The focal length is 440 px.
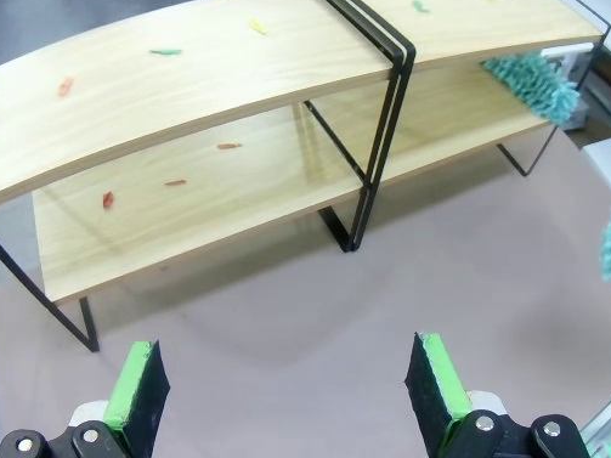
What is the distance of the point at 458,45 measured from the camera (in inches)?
16.71

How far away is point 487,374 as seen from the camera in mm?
584

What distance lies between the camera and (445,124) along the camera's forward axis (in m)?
0.613

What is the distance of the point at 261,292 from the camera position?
24.88 inches

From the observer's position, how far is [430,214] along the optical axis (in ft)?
2.377

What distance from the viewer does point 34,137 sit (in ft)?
1.062

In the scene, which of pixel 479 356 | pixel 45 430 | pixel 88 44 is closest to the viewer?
pixel 88 44

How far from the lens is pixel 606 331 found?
62.6 cm

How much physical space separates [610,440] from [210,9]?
2.715 ft

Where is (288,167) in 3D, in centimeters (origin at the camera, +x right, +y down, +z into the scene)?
(-2.1, -7.8, 55.4)

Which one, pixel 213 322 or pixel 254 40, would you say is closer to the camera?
pixel 254 40

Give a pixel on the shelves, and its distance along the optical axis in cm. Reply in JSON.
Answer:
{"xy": [193, 91], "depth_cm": 35.8}

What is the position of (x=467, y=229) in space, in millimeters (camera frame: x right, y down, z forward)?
(274, 0, 715)

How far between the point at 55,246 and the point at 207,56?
0.290 m

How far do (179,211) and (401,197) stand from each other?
391mm

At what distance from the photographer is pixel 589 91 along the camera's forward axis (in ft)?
7.187

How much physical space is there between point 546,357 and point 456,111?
0.407 metres

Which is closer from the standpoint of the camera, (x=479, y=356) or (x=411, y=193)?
(x=479, y=356)
